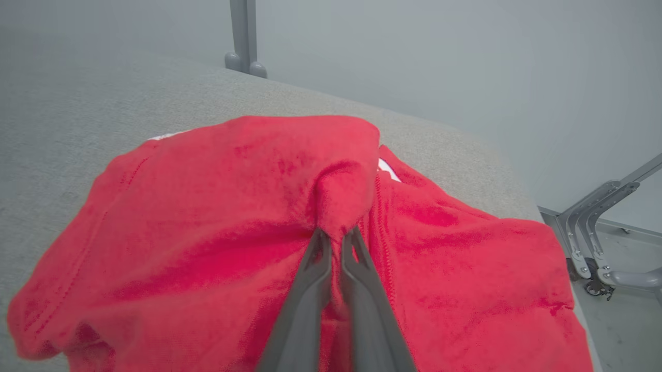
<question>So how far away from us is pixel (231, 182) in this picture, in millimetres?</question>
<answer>About 128 millimetres.</answer>
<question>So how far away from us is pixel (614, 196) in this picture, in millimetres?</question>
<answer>About 667 millimetres.</answer>
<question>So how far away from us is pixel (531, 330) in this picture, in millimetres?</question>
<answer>About 167 millimetres.</answer>
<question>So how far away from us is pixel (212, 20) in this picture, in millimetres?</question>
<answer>About 560 millimetres.</answer>
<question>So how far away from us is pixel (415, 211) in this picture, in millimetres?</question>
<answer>About 194 millimetres.</answer>
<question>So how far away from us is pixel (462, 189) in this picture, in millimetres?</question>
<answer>About 283 millimetres.</answer>
